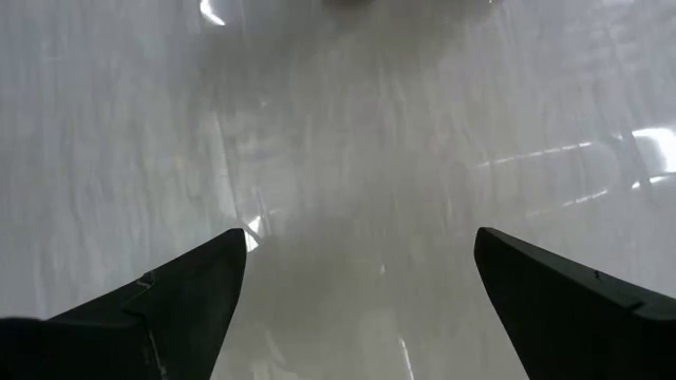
the point at (250, 315) depth from viewpoint - 14.3 cm
the point at (530, 266) depth value - 8.3 cm
direct distance the point at (250, 315)–the point at (406, 108) - 11.5 cm
camera range to the point at (169, 69) - 15.8 cm
